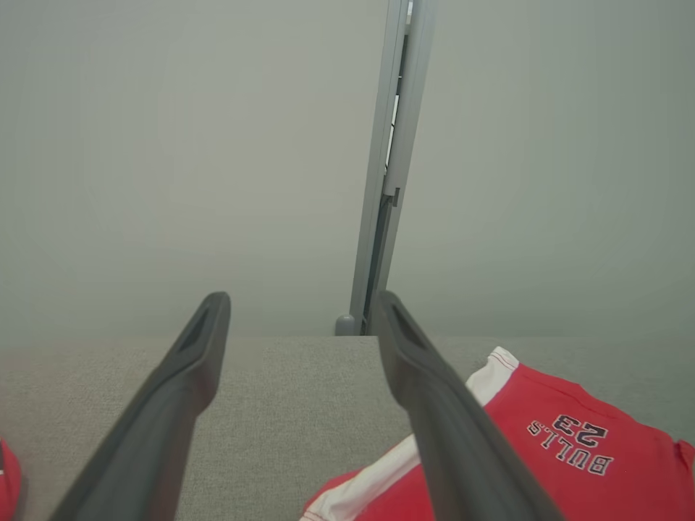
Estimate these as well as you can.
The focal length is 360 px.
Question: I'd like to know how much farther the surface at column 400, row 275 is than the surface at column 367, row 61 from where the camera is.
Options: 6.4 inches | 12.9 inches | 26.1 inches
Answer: 6.4 inches

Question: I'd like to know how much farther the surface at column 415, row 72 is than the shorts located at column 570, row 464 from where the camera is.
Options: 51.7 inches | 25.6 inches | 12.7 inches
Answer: 12.7 inches

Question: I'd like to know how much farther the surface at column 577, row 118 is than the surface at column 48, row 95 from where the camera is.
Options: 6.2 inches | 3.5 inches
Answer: 6.2 inches

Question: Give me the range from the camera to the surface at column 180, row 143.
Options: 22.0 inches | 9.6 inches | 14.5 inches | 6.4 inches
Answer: 22.0 inches

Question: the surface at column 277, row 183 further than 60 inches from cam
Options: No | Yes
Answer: No

